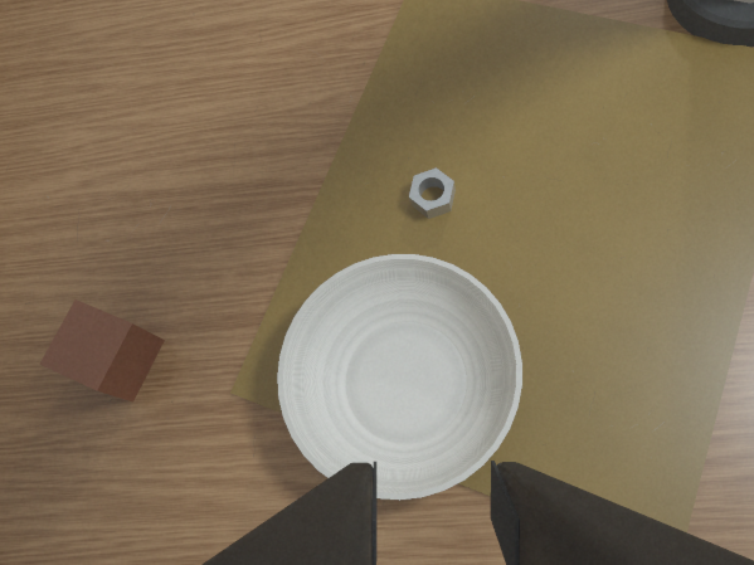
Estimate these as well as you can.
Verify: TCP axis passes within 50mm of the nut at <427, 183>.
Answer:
no
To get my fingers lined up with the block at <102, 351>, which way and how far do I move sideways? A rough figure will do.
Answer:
172mm to the left
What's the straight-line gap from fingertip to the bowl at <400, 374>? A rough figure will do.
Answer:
285mm
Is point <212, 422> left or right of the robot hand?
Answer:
left
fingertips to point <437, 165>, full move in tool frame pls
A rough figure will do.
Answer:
27mm to the right, 76mm up, 339mm forward
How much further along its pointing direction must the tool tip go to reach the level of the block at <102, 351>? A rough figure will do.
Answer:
280mm
